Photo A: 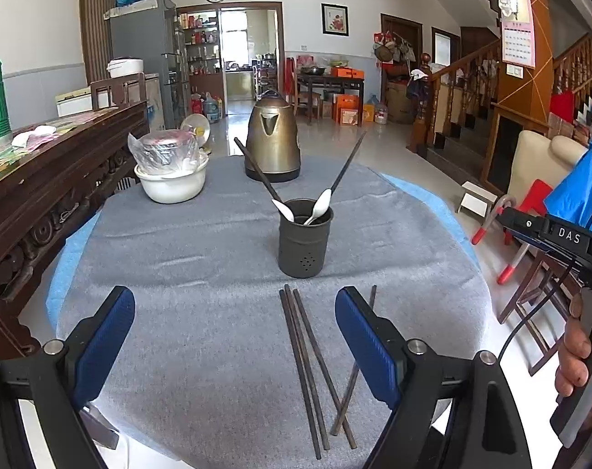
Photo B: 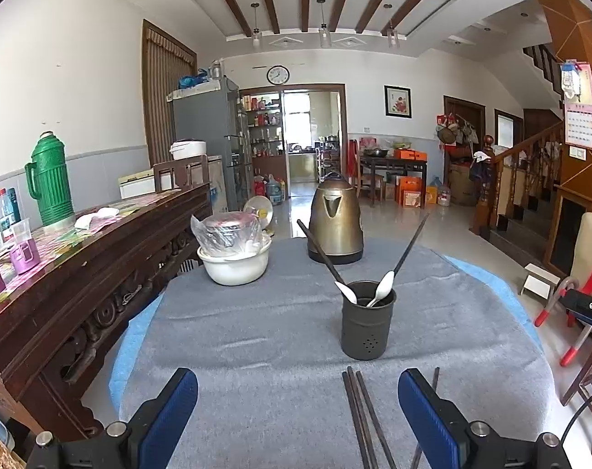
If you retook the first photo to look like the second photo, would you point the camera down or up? Up.
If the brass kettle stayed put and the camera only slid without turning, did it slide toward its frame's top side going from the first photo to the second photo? Yes.
